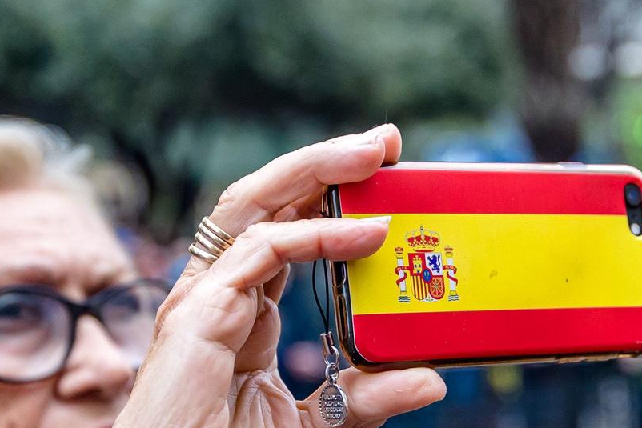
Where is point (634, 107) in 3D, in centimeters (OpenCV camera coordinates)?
(807, -272, 3972)

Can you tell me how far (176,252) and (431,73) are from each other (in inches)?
423

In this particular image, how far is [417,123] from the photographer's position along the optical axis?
23.9 metres

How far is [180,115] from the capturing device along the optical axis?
70.2 ft

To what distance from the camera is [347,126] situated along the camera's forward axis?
22.3m

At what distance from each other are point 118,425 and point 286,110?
2078cm

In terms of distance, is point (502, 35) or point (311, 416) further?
point (502, 35)

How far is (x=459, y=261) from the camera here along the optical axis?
1.43 metres

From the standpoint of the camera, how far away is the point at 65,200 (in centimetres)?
235

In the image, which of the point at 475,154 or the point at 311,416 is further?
the point at 475,154

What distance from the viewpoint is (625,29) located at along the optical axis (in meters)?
28.4

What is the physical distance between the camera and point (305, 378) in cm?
956

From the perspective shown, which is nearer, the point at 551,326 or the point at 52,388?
the point at 551,326

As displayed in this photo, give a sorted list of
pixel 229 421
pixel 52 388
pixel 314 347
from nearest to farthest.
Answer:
pixel 229 421 → pixel 52 388 → pixel 314 347

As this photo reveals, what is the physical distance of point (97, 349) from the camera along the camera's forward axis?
2.15 meters

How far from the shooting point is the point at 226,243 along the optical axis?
4.61ft

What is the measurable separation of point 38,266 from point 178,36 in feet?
57.8

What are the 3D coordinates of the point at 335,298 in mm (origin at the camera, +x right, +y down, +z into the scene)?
(14, 79, 1393)

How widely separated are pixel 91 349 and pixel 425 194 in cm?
86

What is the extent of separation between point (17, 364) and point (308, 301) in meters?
8.67

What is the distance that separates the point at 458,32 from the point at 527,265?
21.7m

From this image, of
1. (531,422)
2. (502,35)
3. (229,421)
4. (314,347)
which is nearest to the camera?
(229,421)

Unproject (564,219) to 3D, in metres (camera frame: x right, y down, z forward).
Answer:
(0.24, 0.01, 1.52)
